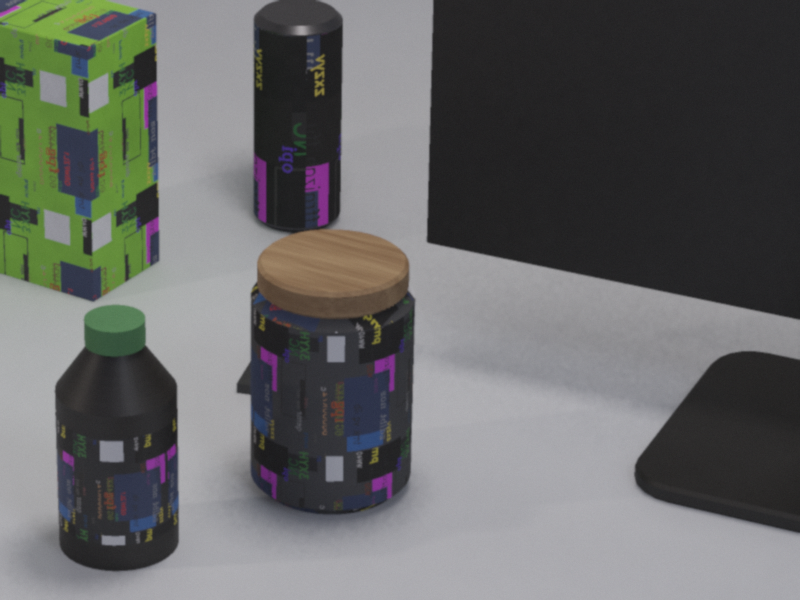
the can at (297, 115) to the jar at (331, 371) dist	0.3 m.
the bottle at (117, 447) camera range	1.6 m.
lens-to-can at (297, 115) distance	1.9 m.
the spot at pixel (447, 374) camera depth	1.8 m.
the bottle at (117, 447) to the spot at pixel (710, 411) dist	0.3 m.
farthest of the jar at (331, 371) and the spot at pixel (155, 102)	The spot at pixel (155, 102).
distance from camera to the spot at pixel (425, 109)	2.1 m.
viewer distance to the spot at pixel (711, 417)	1.7 m.
